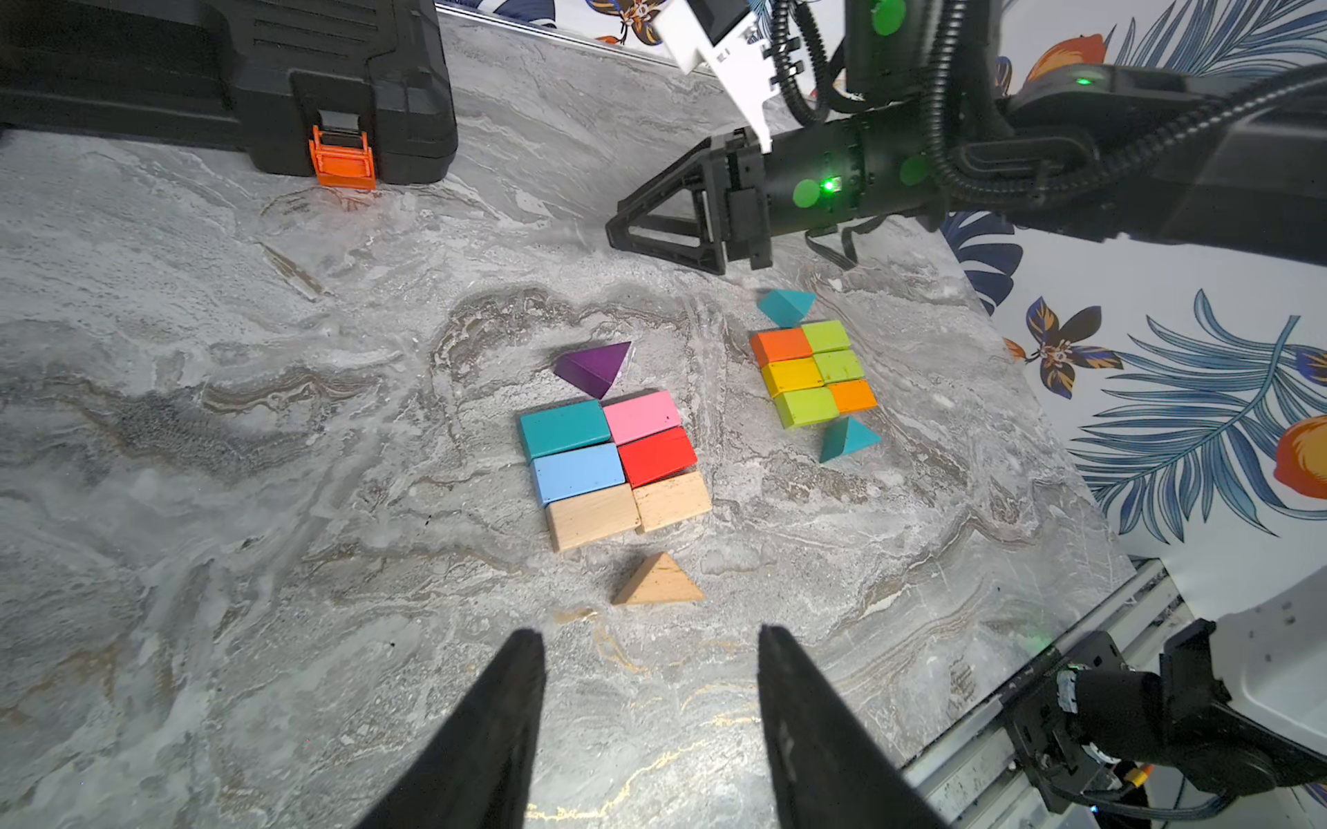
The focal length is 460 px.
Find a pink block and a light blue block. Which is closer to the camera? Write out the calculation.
Pink block: pixel (643, 416), depth ≈ 35.4 cm
Light blue block: pixel (587, 470), depth ≈ 31.9 cm
Depths: 31.9 < 35.4
Answer: light blue block
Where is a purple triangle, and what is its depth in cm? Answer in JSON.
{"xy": [591, 367], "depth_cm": 35.6}
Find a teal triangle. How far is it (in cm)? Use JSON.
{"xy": [850, 436], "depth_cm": 41.8}
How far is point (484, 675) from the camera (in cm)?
7.9
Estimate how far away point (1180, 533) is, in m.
0.549
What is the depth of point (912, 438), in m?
0.489
